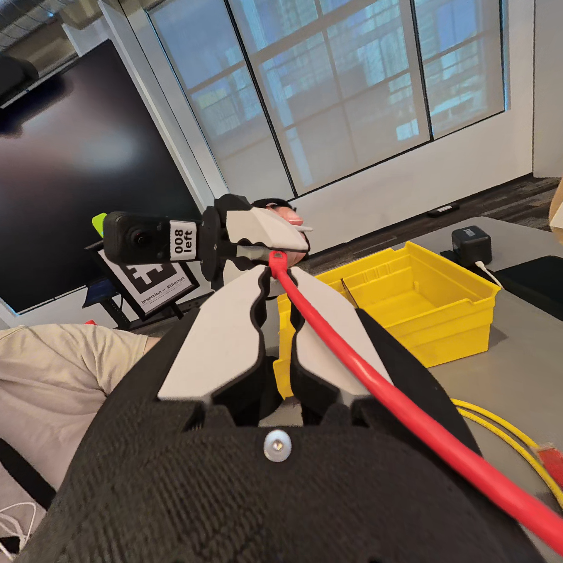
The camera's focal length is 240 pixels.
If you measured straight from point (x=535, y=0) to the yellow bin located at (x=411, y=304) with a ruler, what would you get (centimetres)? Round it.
350cm
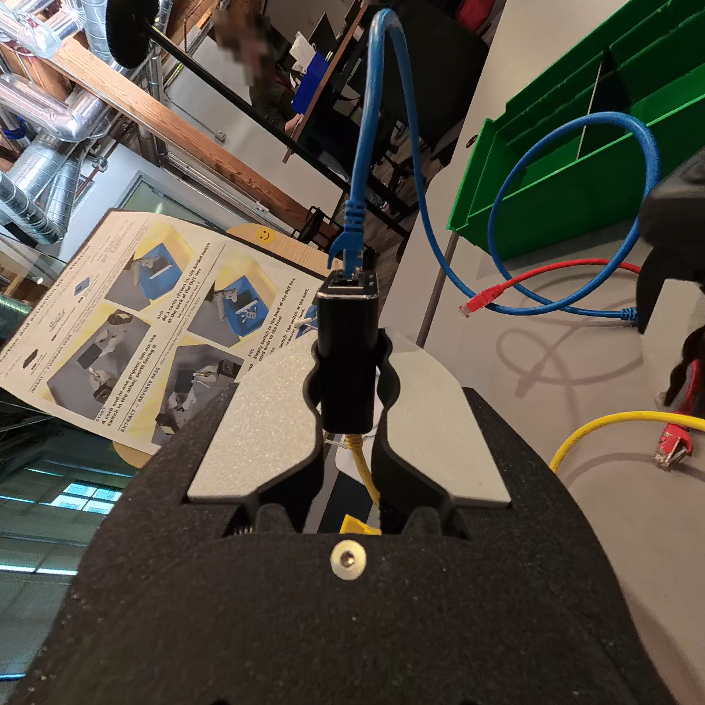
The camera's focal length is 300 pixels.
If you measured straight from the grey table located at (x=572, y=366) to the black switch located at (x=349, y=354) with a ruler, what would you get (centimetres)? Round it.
29cm
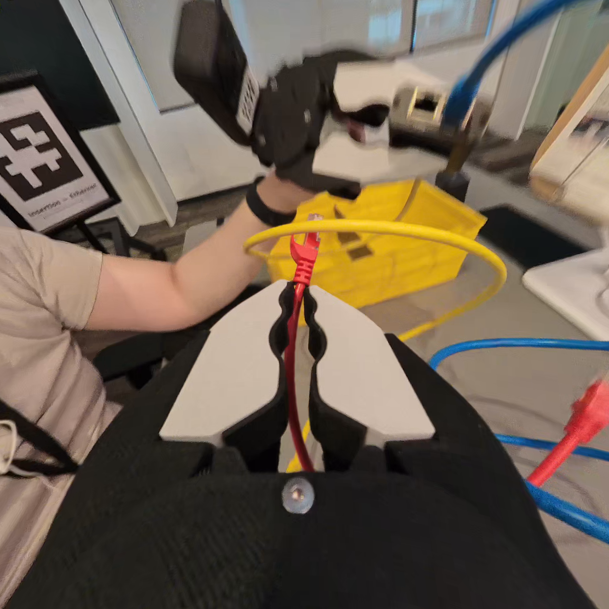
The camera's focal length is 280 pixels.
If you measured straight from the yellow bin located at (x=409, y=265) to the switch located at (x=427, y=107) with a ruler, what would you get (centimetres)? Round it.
25cm
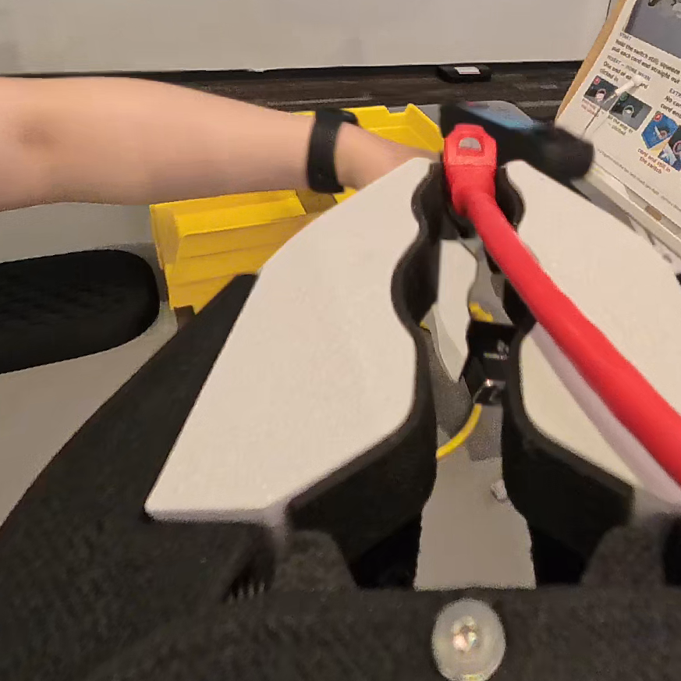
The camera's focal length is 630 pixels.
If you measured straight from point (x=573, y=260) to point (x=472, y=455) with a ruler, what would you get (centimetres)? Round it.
40cm
